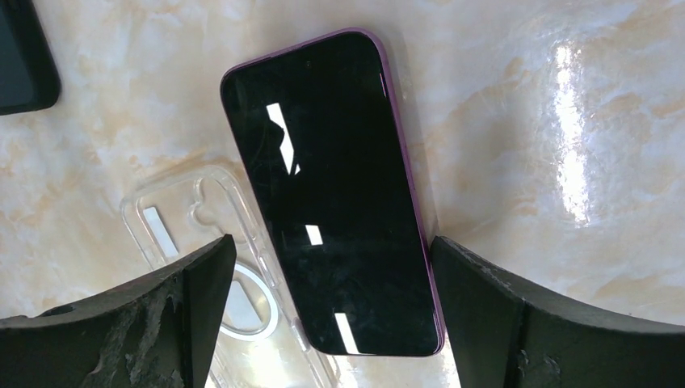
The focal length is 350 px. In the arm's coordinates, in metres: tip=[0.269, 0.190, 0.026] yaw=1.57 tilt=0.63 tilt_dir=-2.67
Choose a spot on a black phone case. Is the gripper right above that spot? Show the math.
Black phone case: pixel (29, 78)
Spot straight below the gripper: (338, 238)
Offset right in the picture ≈ -0.160 m
Offset up in the picture ≈ 0.067 m
Picture right, in the arm's axes = (cos(yaw), sin(yaw)) = (cos(1.57), sin(1.57)) = (0.001, 1.000)
Picture up, in the arm's axes = (-sin(yaw), cos(yaw)) = (-1.000, 0.001)
Move = offset right × picture right + offset up × picture up = -0.160 × (0.001, 1.000) + 0.067 × (-1.000, 0.001) = (-0.067, -0.160) m
Goal = tip + move = (0.269, 0.190) + (-0.067, -0.160) = (0.202, 0.030) m
Length of the move = √((-0.067)² + (-0.160)²) = 0.173 m
Lined up (within 0.02 m)? 0.173 ≥ 0.02, so no
